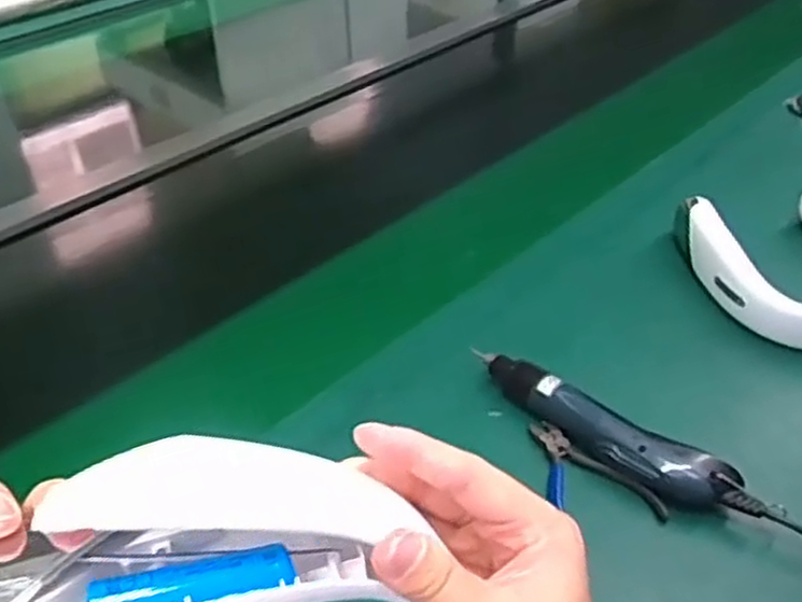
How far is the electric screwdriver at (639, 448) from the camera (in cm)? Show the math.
Edge pixels: (477, 357), (772, 507)
Real size parallel to the image plane ~ 25.2 cm
Apparent size = sqrt((772 - 477)**2 + (507 - 357)**2) = 331 px
Focal length ~ 800 px
Depth = focal length * real size / apparent size = 800 * 25.2 / 331 = 60.9 cm
